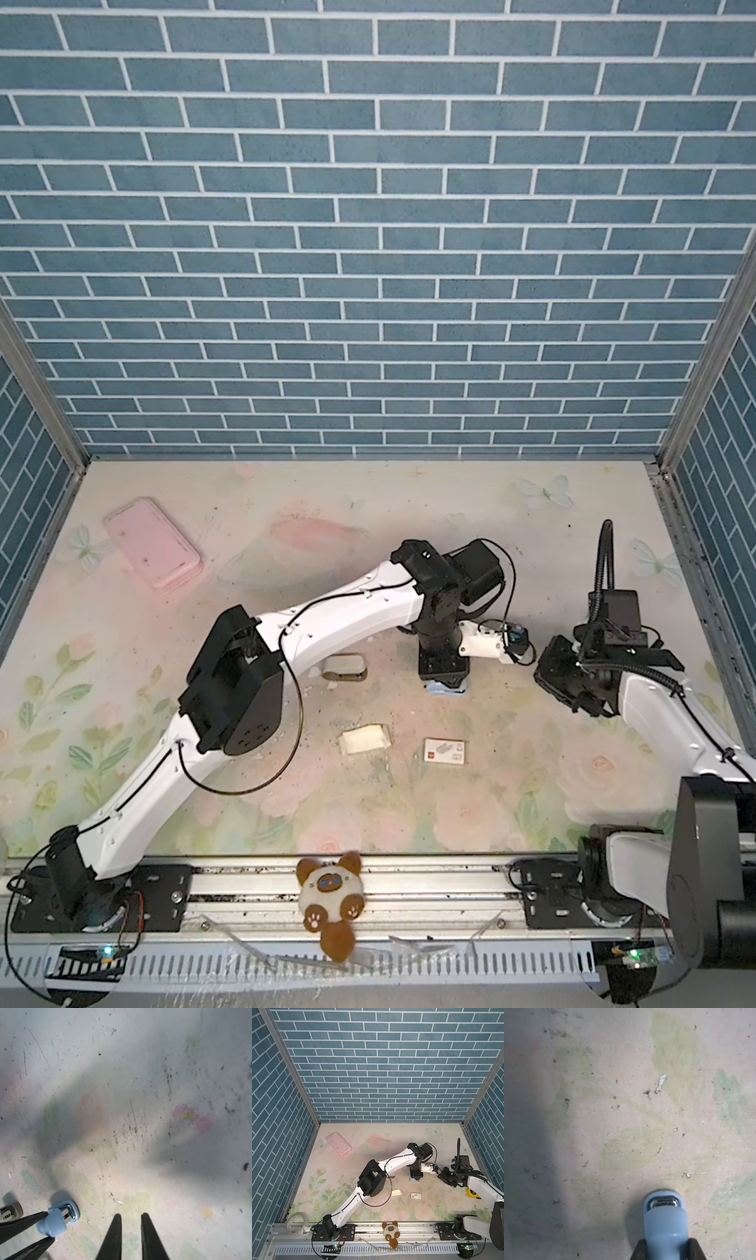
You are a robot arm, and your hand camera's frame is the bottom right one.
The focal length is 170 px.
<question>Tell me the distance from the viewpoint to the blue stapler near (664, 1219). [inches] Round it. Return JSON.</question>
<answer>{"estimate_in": 3}</answer>
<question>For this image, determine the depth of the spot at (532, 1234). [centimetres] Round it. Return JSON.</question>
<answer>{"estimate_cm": 13}</answer>
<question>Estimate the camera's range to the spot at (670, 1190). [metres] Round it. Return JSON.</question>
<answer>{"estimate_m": 0.11}</answer>
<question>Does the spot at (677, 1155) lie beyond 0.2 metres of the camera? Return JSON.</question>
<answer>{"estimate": false}</answer>
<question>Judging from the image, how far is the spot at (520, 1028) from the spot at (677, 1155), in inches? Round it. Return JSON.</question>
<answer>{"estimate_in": 4}</answer>
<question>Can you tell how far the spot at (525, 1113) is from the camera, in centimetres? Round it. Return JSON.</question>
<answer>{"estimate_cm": 12}</answer>
